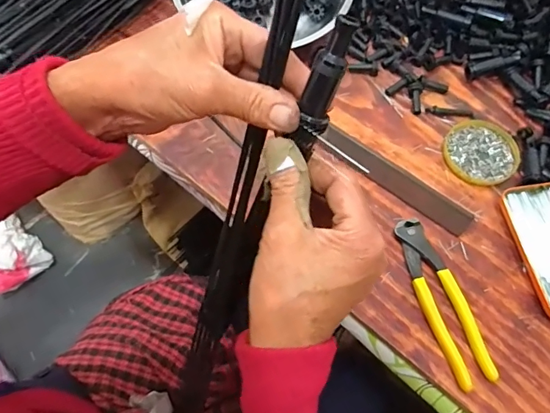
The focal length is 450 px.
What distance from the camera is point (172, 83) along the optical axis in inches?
9.76

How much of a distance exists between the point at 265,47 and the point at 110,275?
3.706 ft

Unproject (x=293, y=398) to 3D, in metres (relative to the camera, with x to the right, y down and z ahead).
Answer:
(0.010, 0.102, 0.238)

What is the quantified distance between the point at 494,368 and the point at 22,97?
421 mm

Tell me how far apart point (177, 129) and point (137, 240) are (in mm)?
835

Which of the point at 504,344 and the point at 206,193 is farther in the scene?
the point at 206,193

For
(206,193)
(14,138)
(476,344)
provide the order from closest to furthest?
(14,138) → (476,344) → (206,193)

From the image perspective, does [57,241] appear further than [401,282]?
Yes

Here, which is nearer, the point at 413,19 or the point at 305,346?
the point at 305,346

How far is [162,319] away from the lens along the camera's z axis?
599 mm

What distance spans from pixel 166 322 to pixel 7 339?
2.697ft

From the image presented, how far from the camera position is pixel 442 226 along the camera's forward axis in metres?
0.469

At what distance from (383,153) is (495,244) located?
0.158 meters

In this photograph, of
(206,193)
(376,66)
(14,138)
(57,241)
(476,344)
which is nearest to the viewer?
(14,138)

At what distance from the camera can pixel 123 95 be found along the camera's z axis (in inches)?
9.92

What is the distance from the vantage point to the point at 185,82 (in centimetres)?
24.9

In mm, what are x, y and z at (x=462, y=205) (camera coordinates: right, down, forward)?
(208, -1, 482)

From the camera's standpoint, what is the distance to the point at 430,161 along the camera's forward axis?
19.98 inches

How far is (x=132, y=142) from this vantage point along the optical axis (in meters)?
0.558

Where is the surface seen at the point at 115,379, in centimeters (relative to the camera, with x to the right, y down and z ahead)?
(-18.3, 20.0, 53.1)

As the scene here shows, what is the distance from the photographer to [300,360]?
238mm

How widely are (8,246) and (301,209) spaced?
114.9 cm

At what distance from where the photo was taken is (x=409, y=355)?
0.410m
